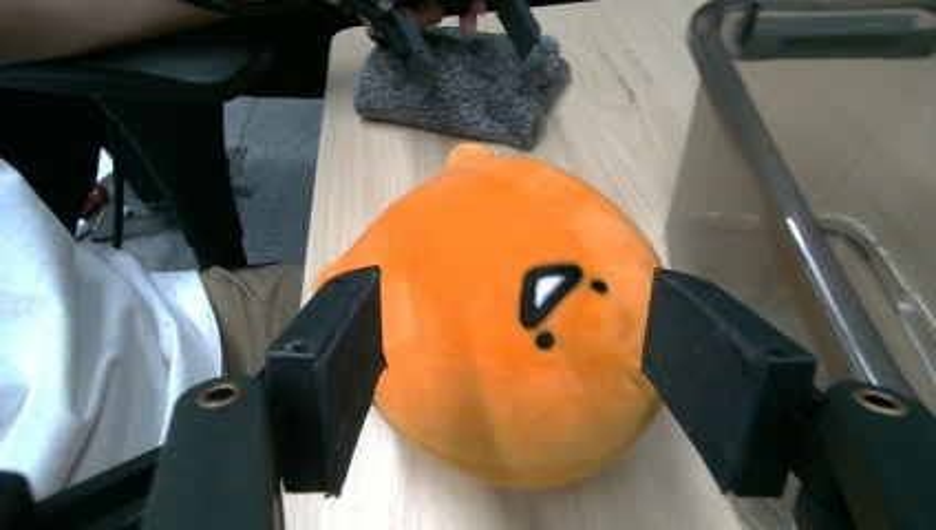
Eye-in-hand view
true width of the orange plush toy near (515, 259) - 11.8 centimeters
